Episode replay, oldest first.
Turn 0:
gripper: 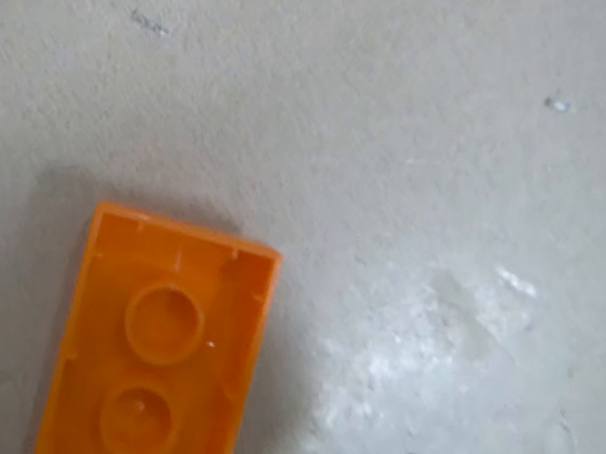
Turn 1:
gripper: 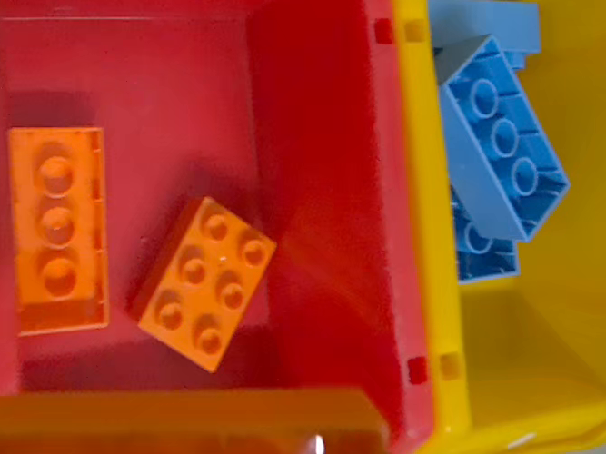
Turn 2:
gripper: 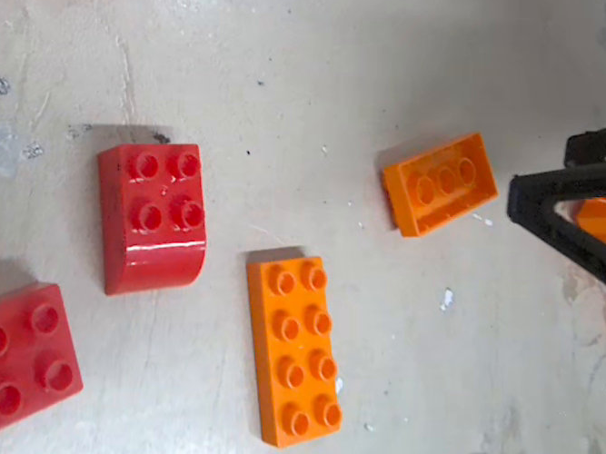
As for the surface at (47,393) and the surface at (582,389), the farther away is the surface at (582,389).
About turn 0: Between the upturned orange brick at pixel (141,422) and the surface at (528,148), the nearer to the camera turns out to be the upturned orange brick at pixel (141,422).
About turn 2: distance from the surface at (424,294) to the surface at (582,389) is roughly one hundred thirty-two millimetres
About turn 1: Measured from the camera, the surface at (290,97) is two hundred sixteen millimetres away.
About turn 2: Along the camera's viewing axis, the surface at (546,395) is three hundred seventy-five millimetres out.
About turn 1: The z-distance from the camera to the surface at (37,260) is one hundred ninety-three millimetres.
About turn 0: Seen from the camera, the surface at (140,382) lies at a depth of one hundred two millimetres.
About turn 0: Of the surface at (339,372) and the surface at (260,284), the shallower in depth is the surface at (260,284).
